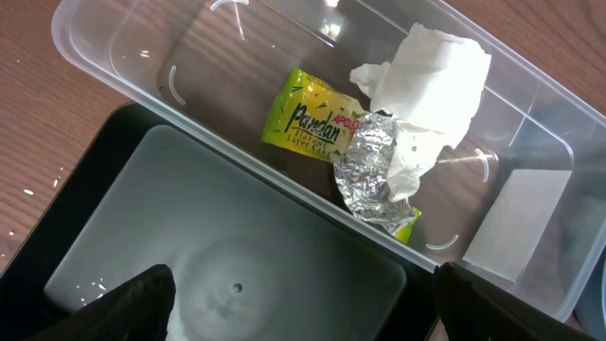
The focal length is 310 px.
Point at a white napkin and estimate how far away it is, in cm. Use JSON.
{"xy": [426, 90], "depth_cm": 20.1}
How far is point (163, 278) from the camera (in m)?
0.089
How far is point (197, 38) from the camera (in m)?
0.242
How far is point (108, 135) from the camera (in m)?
0.205
